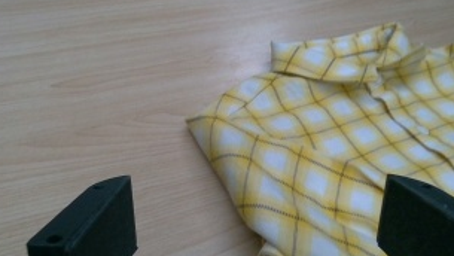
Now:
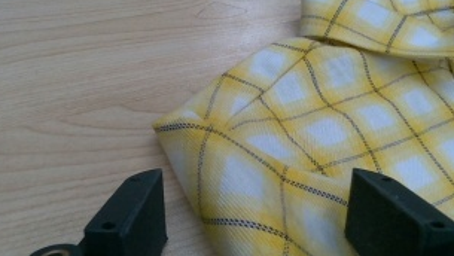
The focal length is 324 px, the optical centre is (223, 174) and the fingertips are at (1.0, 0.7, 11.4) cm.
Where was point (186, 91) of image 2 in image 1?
[202, 104]
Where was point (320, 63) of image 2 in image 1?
[281, 86]
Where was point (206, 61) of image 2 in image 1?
[213, 88]
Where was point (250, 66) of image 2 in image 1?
[239, 89]
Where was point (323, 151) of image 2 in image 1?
[279, 133]
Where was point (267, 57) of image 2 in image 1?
[249, 84]
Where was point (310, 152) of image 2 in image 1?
[271, 133]
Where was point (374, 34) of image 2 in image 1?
[314, 69]
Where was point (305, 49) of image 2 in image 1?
[272, 79]
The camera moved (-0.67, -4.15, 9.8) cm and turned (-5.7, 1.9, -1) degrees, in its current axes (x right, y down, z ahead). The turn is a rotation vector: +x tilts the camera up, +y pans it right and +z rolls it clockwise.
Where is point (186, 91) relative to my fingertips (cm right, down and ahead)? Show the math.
Match in image 1: (202, 104)
Lens distortion: small
With the camera's turn undone = (202, 104) rotated by (5.7, -1.9, 1) degrees = (192, 69)
Shift in y = 69 − 91 = -22 px
Pixels from centre = 69 − 174 = -105 px
Depth = (focal length × move down − pixels from centre × move ahead) ÷ shift = (324 × (-4.15) − (-105) × 9.8) ÷ (-22) = (-1344.6 − (-1029)) ÷ (-22) = -315.6 ÷ (-22) = 14.3 cm
Right of the camera = (x − centre x) × depth ÷ focal length = (186 − 223) × 14.3 ÷ 324 = -1.6 cm
Down from the camera = (y − centre y) × depth ÷ focal length = (91 − 174) × 14.3 ÷ 324 = -3.7 cm
Offset = (right, down, depth) − fingertips = (-1.6, -3.7, 14.3) − (1.0, 0.7, 11.4) = (-2.6, -4.4, 2.9) cm
Would closing now pinch that exact spot? no
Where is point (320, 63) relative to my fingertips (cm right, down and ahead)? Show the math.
Match in image 1: (281, 86)
Lens distortion: small
With the camera's turn undone = (281, 86) rotated by (5.7, -1.9, 1) degrees = (274, 52)
Shift in x = 274 − 320 = -46 px
Pixels from centre = 274 − 223 = 51 px
Depth = (focal length × move right − pixels from centre × move ahead) ÷ shift = (324 × (-0.67) − 51 × 9.8) ÷ (-46) = (-217.08 − 499.8) ÷ (-46) = -716.88 ÷ (-46) = 15.6 cm
Right of the camera = (x − centre x) × depth ÷ focal length = (320 − 223) × 15.6 ÷ 324 = 4.7 cm
Down from the camera = (y − centre y) × depth ÷ focal length = (63 − 174) × 15.6 ÷ 324 = -5.3 cm
Offset = (right, down, depth) − fingertips = (4.7, -5.3, 15.6) − (1.0, 0.7, 11.4) = (3.7, -6.0, 4.2) cm
Would closing now pinch that exact spot? no
